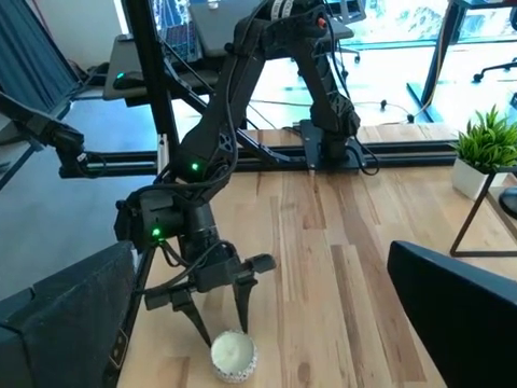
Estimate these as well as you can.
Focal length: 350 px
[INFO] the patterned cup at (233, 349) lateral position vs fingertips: 1.5 cm to the left
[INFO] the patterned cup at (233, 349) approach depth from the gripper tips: 26.7 cm
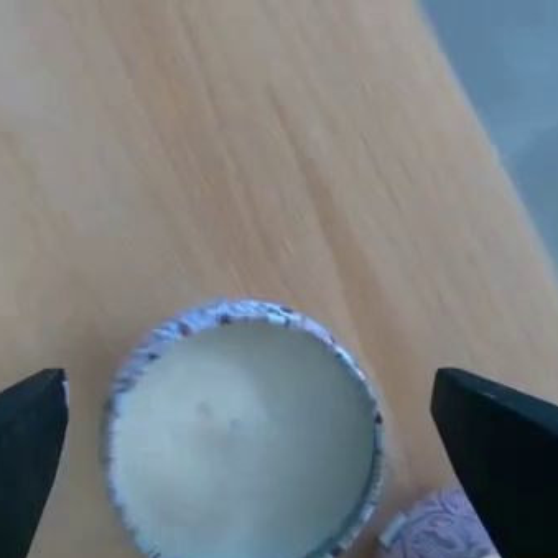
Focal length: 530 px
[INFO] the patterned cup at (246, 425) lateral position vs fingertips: 0.3 cm to the left
